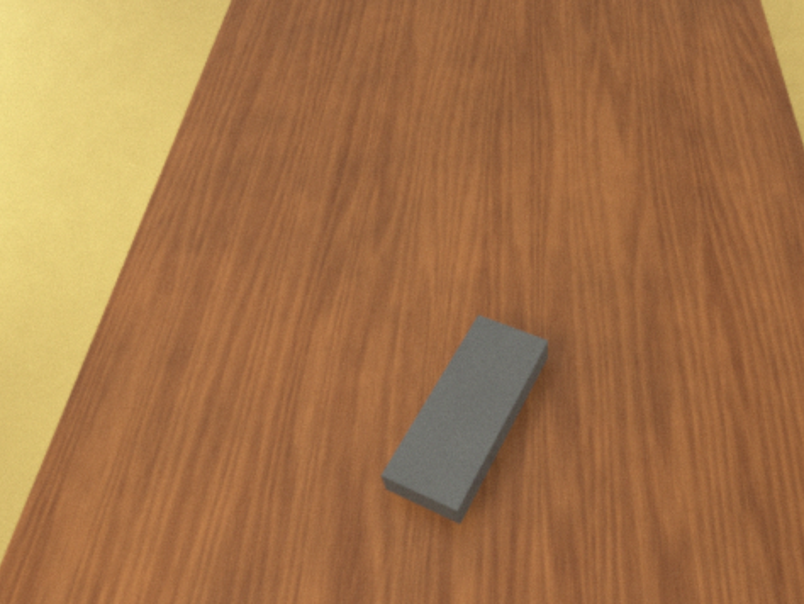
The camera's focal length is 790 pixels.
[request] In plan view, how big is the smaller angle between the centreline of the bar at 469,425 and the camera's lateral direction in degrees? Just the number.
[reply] 60
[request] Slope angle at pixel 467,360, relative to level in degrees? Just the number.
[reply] 0
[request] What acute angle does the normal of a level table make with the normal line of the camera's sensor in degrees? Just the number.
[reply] 38
